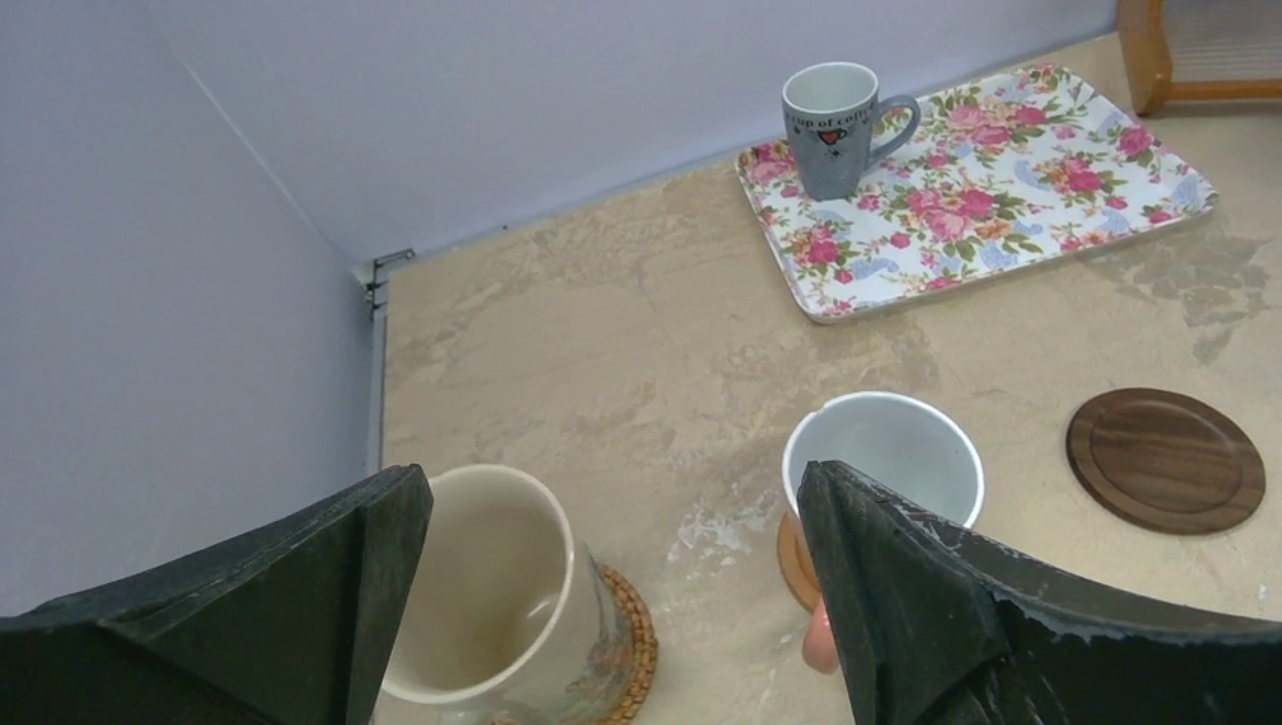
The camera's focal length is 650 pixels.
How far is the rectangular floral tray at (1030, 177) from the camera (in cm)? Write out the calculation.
Physical span ≈ 29.6 cm
Edge pixels: (769, 240), (1148, 131)
Span in the image = √((1148 − 769)² + (240 − 131)²) = 394 px
Depth = focal length × physical span ÷ span in the image = 650 × 29.6 ÷ 394 = 48.8 cm
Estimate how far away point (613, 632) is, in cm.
29.8
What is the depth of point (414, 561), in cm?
14.2
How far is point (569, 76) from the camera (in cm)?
54.7
